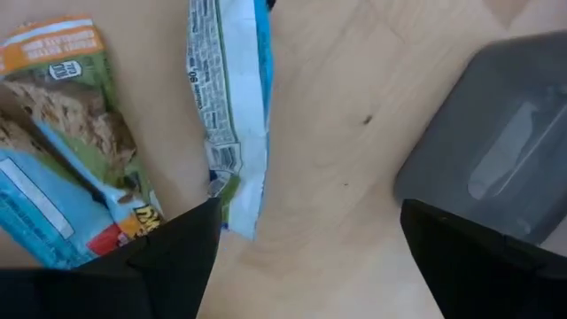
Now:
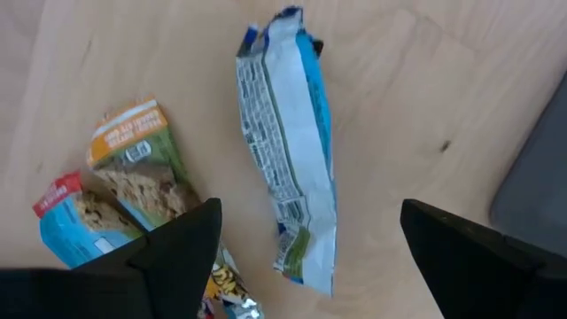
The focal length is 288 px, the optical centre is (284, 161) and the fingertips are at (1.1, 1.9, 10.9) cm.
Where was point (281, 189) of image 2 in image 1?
[218, 133]
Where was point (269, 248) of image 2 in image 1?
[198, 193]
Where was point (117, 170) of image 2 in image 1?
[36, 86]
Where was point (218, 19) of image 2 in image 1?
out of view
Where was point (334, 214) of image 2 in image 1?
[265, 162]
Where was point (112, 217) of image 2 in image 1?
[23, 138]
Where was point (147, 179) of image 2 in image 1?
[73, 101]
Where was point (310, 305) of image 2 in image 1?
[232, 254]
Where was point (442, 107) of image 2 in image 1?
[369, 84]
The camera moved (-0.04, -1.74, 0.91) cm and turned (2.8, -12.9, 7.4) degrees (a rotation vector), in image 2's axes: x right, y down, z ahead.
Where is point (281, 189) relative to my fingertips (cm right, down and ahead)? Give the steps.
Match in image 1: (218, 133)
Lens distortion: small
Corrected for the turn = (218, 133) rotated by (-2.8, 12.9, -7.4) degrees = (282, 152)
Parallax in y = 152 - 189 = -37 px
Pixels from centre = 152 - 161 = -9 px
Depth = (focal length * move down - pixels from centre * move ahead) / parallax = (288 * (-1.74) - (-9) * 0.91) / (-37) = (-501.12 - (-8.19)) / (-37) = -492.93 / (-37) = 13.3 cm
Right of the camera = (x - centre x) * depth / focal length = (281 - 284) * 13.3 / 288 = -0.1 cm
Down from the camera = (y - centre y) * depth / focal length = (189 - 161) * 13.3 / 288 = 1.3 cm
From the fingertips = (right, down, depth) - fingertips = (-0.1, 1.3, 13.3) - (1.1, 1.9, 10.9) = (-1.2, -0.6, 2.4) cm
Would the fingertips close on that exact spot? no
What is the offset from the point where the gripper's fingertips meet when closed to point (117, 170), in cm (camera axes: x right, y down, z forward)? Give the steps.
Match in image 1: (36, 86)
Lens distortion: small
Corrected for the turn = (36, 86) rotated by (-2.8, 12.9, -7.4) degrees = (128, 134)
Parallax in y = 134 - 170 = -36 px
Pixels from centre = 134 - 161 = -27 px
Depth = (focal length * move down - pixels from centre * move ahead) / parallax = (288 * (-1.74) - (-27) * 0.91) / (-36) = (-501.12 - (-24.57)) / (-36) = -476.55 / (-36) = 13.2 cm
Right of the camera = (x - centre x) * depth / focal length = (117 - 284) * 13.2 / 288 = -7.7 cm
Down from the camera = (y - centre y) * depth / focal length = (170 - 161) * 13.2 / 288 = 0.4 cm
From the fingertips = (right, down, depth) - fingertips = (-7.7, 0.4, 13.2) - (1.1, 1.9, 10.9) = (-8.8, -1.5, 2.3) cm
Would the fingertips close on that exact spot? no
